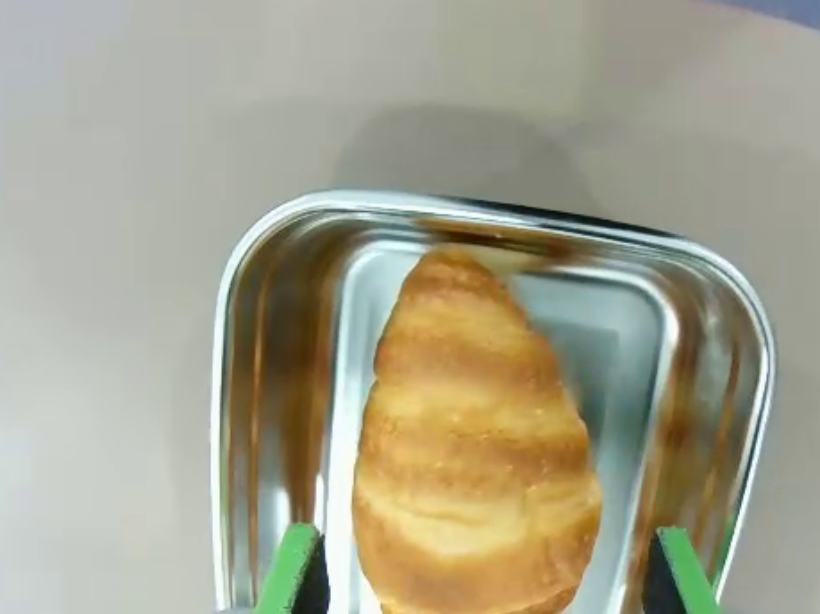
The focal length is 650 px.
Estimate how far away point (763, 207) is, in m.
0.179
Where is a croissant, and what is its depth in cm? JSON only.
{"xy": [476, 470], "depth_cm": 15.2}
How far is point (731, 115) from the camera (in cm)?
17.3
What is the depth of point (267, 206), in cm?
18.8
